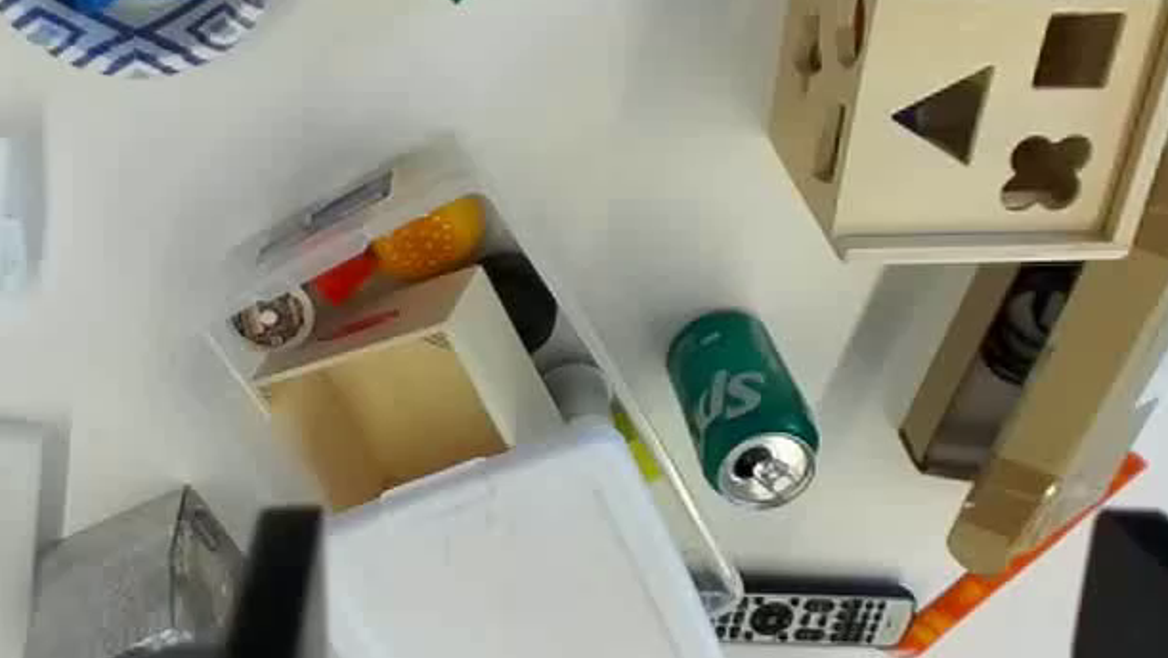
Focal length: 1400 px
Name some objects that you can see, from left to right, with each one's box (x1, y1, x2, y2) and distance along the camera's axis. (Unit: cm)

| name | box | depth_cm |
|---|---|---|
| open cardboard box | [208, 142, 742, 608] | 81.7 |
| white plastic container | [208, 142, 742, 610] | 74.8 |
| green soda can | [667, 310, 820, 509] | 76.4 |
| black remote control | [713, 580, 916, 648] | 99.0 |

